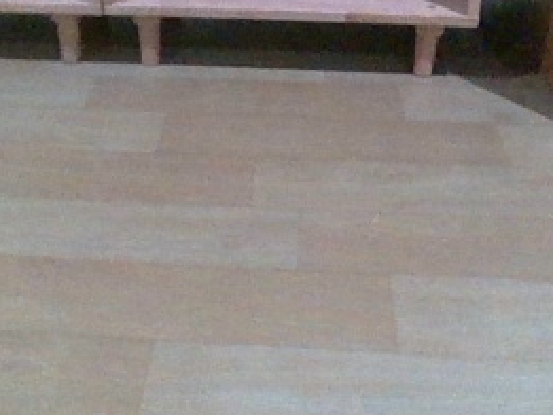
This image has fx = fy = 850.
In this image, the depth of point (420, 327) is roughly 89 cm.
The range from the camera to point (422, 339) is 87 cm.
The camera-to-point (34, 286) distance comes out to 91 cm.
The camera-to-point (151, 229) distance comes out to 100 cm.
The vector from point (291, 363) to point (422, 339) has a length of 14 cm.
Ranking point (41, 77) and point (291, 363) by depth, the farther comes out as point (41, 77).
